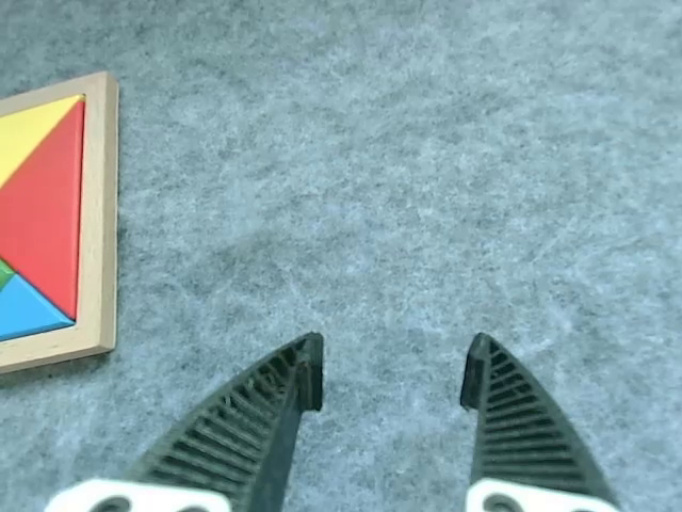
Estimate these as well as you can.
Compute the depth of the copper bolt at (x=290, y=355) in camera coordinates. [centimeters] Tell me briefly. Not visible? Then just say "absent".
absent
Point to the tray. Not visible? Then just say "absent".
(x=101, y=213)
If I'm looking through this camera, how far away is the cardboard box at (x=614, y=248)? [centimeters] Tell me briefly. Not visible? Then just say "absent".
absent
